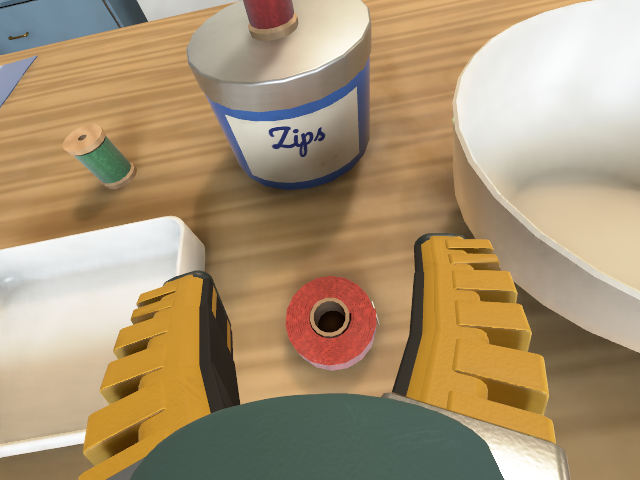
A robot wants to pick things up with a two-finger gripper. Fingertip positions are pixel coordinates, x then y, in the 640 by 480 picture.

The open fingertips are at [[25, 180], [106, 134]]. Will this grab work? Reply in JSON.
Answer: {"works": false, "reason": "misses"}

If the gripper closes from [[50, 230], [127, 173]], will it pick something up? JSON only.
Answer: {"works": false, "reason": "finger_hits_object"}

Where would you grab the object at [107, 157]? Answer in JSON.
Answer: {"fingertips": [[81, 184], [136, 147]]}

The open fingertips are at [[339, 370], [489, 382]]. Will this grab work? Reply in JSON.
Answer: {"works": false, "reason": "finger_hits_object"}

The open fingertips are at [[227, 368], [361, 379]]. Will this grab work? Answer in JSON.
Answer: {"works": false, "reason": "slips"}

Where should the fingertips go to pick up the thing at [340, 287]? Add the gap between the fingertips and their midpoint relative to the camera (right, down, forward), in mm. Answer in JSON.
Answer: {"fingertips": [[274, 345], [389, 304]], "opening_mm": 71, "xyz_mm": [7, 49, 180]}

